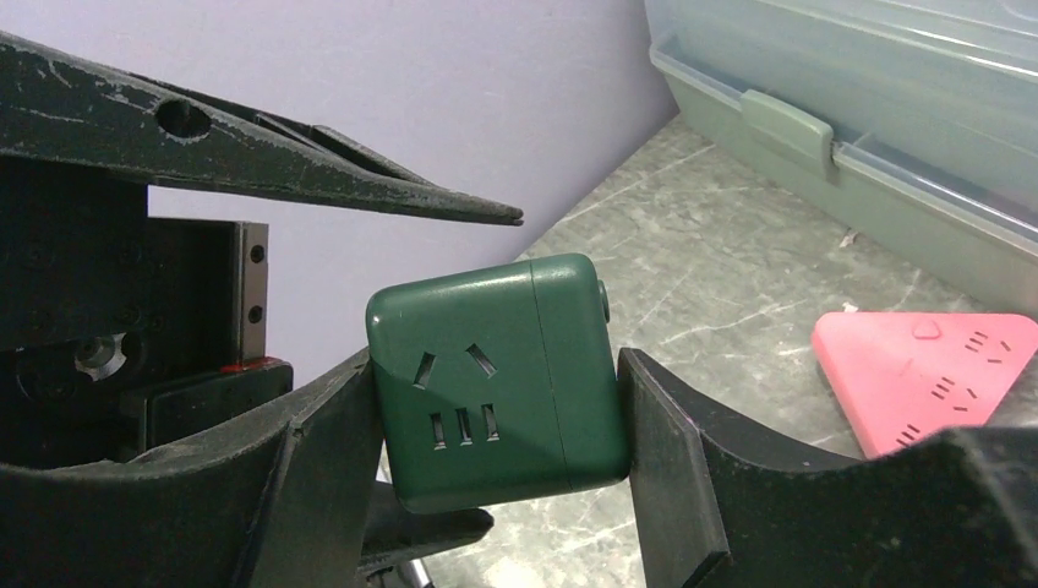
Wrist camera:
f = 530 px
If the pink adapter near (x=924, y=368) got shoved toward the dark green plug near (x=487, y=337), would it move to the right from the camera's view?
no
From this camera angle, which side of the pink adapter near (x=924, y=368) should you avoid searching to find the dark green plug near (x=487, y=337): right or left?
right
If depth keying removed only the more distant of the dark green plug near (x=487, y=337) and the pink adapter near (x=924, y=368), would the pink adapter near (x=924, y=368) stay in the picture?
no
Would a student be correct in claiming the camera is closer to the dark green plug near (x=487, y=337) than to the pink adapter near (x=924, y=368)?
yes
